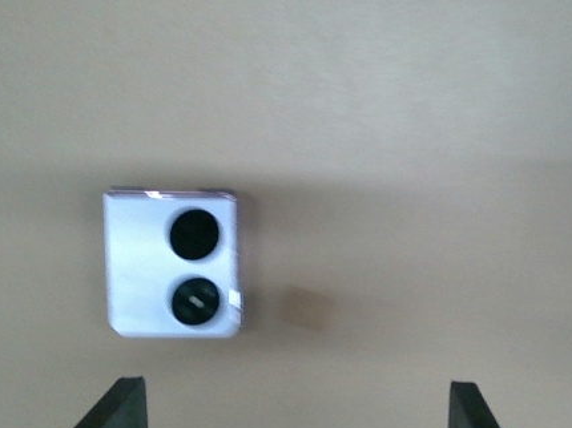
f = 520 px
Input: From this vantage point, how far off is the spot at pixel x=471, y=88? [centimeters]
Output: Looks like 29.7 centimeters.
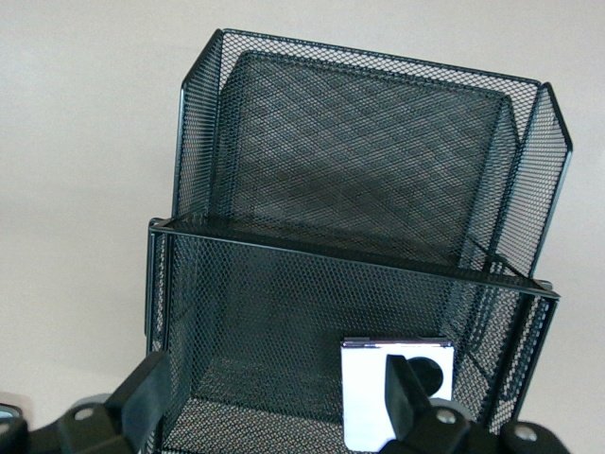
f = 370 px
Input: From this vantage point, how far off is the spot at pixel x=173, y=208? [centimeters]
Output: Looks like 24.3 centimeters.
